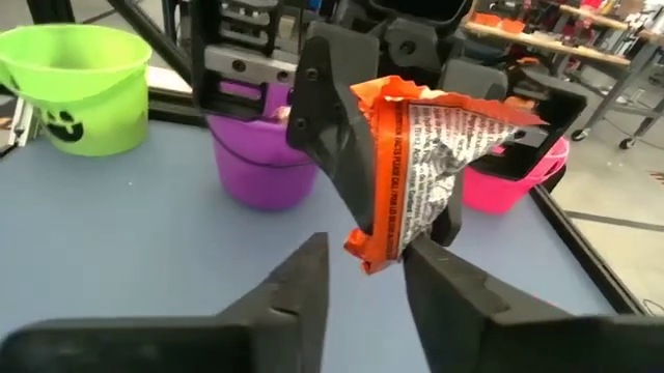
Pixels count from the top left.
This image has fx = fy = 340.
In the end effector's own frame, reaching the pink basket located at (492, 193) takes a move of 211 millimeters right, 116 millimeters down and 342 millimeters forward.
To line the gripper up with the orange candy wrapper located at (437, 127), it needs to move 19 millimeters right.
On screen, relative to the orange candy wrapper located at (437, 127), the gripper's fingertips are lower.
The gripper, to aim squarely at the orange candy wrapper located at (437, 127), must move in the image up.
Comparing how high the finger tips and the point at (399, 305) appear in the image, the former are higher.
